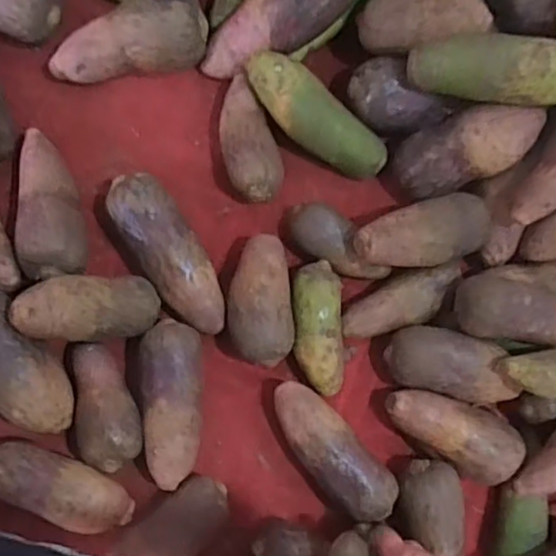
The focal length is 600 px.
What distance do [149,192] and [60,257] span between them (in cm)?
11.2

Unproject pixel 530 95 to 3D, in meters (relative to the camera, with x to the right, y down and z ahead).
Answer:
(0.252, -0.181, 0.654)

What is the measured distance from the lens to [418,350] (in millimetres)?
670

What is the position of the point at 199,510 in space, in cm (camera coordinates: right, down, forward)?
(-8.0, 23.8, 59.4)

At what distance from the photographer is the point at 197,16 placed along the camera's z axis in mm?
663

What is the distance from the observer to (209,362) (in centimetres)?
67.2

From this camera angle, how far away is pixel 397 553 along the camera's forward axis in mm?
553

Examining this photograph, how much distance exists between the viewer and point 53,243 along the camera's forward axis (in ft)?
1.933

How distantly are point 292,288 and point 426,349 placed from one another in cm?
16.0

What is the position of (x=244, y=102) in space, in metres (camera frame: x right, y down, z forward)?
(-0.039, -0.190, 0.685)

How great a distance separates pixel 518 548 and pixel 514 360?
0.724 feet

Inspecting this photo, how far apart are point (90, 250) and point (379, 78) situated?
0.368 meters

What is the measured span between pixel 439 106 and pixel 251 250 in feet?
0.900

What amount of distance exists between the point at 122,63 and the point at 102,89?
0.056 metres

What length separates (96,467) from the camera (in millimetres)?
583

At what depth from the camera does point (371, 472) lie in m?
0.640

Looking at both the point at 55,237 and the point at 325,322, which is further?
the point at 325,322

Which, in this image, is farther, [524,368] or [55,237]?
[524,368]

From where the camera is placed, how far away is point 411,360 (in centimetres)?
67.4

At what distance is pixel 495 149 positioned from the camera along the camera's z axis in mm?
679
